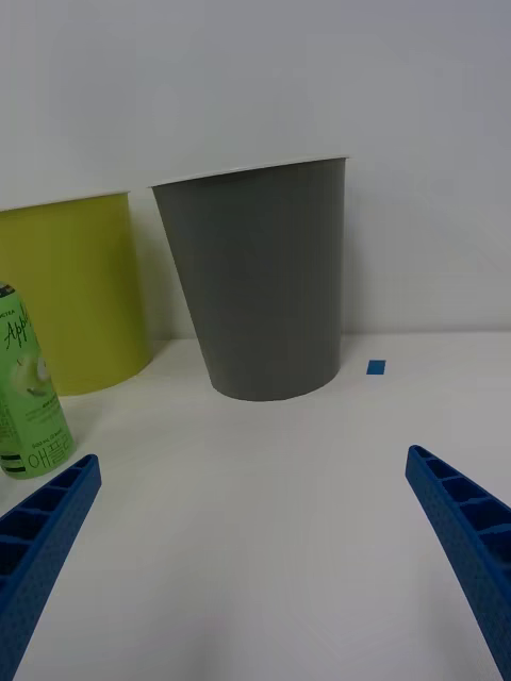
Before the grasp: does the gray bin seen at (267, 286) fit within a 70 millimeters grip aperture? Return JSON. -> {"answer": false}
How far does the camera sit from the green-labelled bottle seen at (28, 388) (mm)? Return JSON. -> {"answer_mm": 351}
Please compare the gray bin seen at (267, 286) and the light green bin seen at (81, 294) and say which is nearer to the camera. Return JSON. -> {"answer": "gray bin"}
